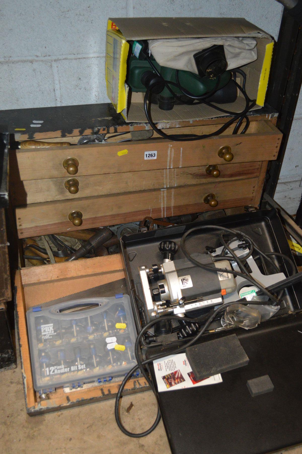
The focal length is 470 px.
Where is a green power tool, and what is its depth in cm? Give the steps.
Pixel: (177, 78)
Edges: (127, 72), (235, 87)
Size in the image = sqrt((235 - 127)^2 + (87 - 72)^2) = 109 px
True size: about 24.6 cm
Distance = focal length * true size / size in the image = 470 * 24.6 / 109 = 106.1 cm
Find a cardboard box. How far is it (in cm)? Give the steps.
Pixel: (179, 31)
Edges: (106, 65), (270, 58)
Size in the image = sqrt((270 - 106)^2 + (65 - 58)^2) = 164 px
True size: about 37.4 cm
Distance = focal length * true size / size in the image = 470 * 37.4 / 164 = 107.2 cm
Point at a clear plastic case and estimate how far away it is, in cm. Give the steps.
Pixel: (81, 341)
Edges: (31, 357), (134, 325)
Size in the image = sqrt((134 - 31)^2 + (357 - 325)^2) = 108 px
True size: about 23.2 cm
Distance = focal length * true size / size in the image = 470 * 23.2 / 108 = 101.0 cm
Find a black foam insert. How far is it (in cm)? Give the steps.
Pixel: (216, 356)
Edges: (189, 363), (243, 350)
Size in the image = sqrt((243 - 189)^2 + (363 - 350)^2) = 56 px
True size: about 11.0 cm
Distance = focal length * true size / size in the image = 470 * 11.0 / 56 = 92.3 cm
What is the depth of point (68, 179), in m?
1.07
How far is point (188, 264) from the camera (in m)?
0.99
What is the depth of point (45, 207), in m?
1.11
